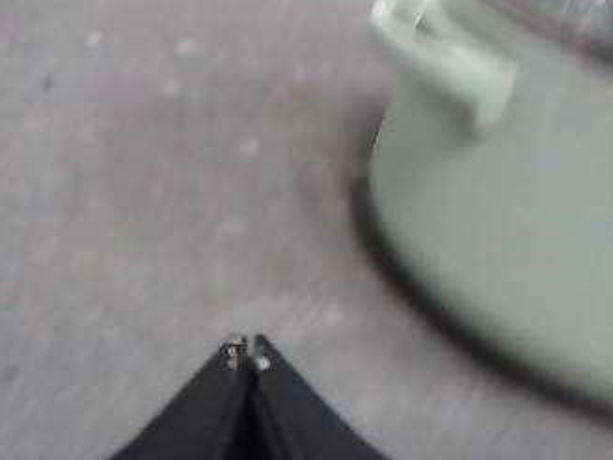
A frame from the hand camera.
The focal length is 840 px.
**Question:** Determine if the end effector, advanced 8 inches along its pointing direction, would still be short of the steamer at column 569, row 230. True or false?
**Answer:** false

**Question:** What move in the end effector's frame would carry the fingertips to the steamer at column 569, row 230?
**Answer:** right: 4.5 inches, down: 1.8 inches, forward: 6.4 inches

